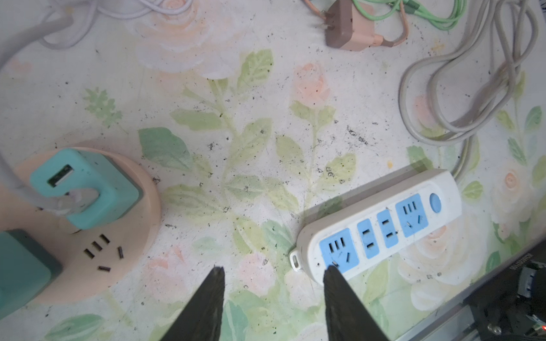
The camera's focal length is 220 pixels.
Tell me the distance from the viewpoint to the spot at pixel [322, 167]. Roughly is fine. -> 24 centimetres
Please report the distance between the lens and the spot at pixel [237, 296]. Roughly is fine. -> 21 centimetres
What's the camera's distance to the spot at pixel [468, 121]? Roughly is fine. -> 29 centimetres
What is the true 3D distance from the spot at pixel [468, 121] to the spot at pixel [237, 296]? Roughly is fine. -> 36 centimetres
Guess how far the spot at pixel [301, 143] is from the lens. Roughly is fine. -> 23 centimetres
